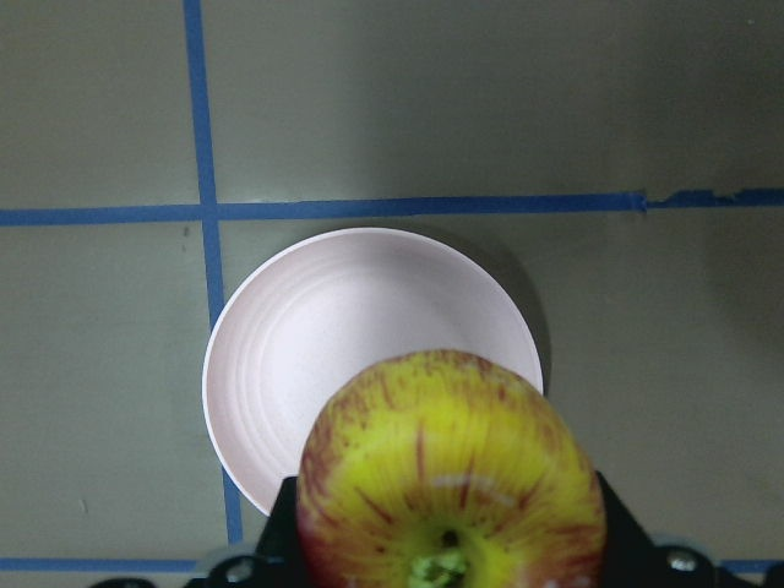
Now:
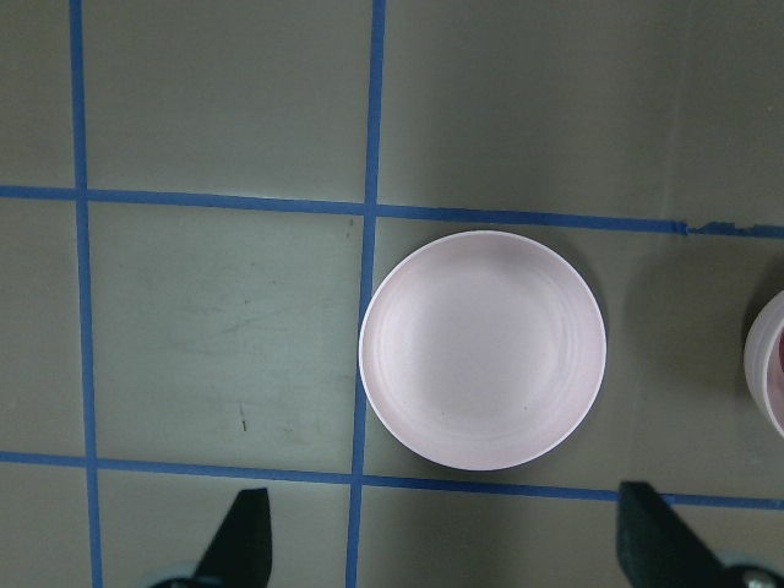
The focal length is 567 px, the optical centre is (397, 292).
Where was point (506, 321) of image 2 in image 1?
[408, 348]
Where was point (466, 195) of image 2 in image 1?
[334, 180]
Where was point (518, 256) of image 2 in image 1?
[411, 259]
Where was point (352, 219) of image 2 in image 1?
[186, 227]
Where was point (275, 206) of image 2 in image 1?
[81, 217]
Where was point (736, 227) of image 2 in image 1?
[716, 195]
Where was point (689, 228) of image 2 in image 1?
[648, 201]
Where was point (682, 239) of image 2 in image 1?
[641, 217]
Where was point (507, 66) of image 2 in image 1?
out of view
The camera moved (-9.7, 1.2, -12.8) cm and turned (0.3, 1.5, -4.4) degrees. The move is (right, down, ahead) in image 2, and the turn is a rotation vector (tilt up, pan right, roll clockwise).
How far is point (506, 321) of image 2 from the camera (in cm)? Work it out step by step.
Same point in image 1: (408, 348)
Lens distortion: small
With the camera's turn undone = (408, 348) rotated by (-0.3, -1.5, 4.4) degrees = (389, 351)
Disparity in x = 389 - 506 = -117 px
Pixels from centre = 389 - 397 = -8 px
Depth = (focal length * move right - pixels from centre * move ahead) / disparity = (567 * (-9.7) - (-8) * (-12.8)) / (-117) = (-5499.9 - 102.4) / (-117) = -5602.3 / (-117) = 47.9 cm
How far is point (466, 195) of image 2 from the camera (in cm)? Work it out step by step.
Same point in image 1: (334, 180)
Lens distortion: small
With the camera's turn undone = (334, 180) rotated by (-0.3, -1.5, 4.4) degrees = (328, 178)
Disparity in x = 328 - 466 = -138 px
Pixels from centre = 328 - 397 = -69 px
Depth = (focal length * move right - pixels from centre * move ahead) / disparity = (567 * (-9.7) - (-69) * (-12.8)) / (-138) = (-5499.9 - 883.2) / (-138) = -6383.1 / (-138) = 46.3 cm
